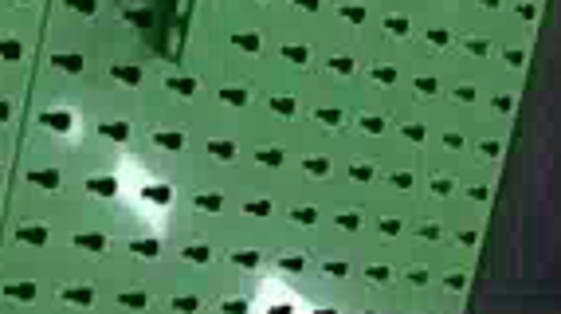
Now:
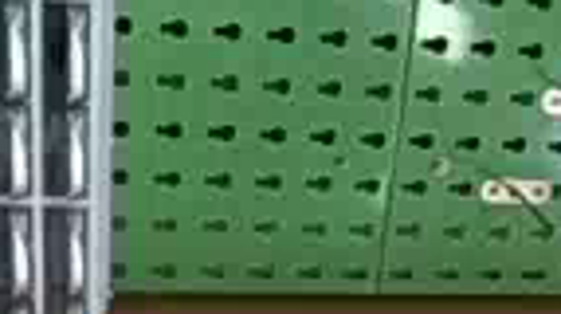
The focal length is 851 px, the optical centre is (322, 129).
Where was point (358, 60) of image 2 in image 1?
out of view
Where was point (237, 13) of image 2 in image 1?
out of view
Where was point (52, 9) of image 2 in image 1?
out of view
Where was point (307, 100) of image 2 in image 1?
out of view
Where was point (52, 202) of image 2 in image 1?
out of view
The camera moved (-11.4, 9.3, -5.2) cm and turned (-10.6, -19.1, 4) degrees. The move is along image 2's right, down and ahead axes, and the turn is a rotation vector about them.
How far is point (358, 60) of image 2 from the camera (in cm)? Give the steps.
Match in image 1: out of view, so can't triangulate
Estimated depth ~ 86.0 cm
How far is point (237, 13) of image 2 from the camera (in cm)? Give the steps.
Match in image 1: out of view, so can't triangulate
Estimated depth ~ 82.7 cm
